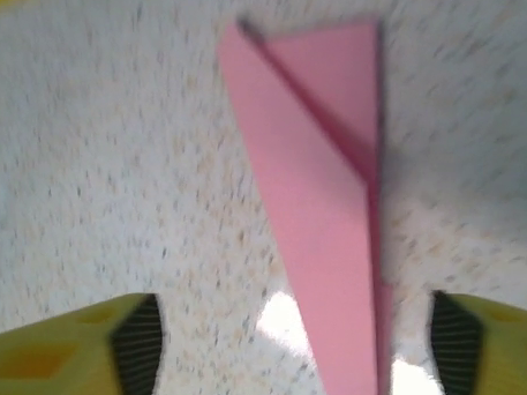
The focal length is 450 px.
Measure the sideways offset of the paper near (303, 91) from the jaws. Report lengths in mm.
right by 3
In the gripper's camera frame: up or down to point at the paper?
up
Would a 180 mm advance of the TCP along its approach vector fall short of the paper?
No
